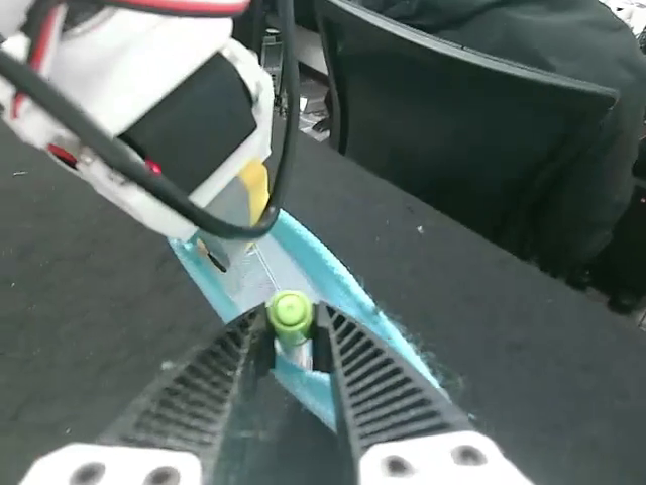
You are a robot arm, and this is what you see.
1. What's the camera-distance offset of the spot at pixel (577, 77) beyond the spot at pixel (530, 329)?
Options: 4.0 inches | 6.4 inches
6.4 inches
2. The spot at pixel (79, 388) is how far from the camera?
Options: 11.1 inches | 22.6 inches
11.1 inches
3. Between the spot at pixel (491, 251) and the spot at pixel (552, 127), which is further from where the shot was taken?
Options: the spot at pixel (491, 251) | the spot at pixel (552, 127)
the spot at pixel (552, 127)
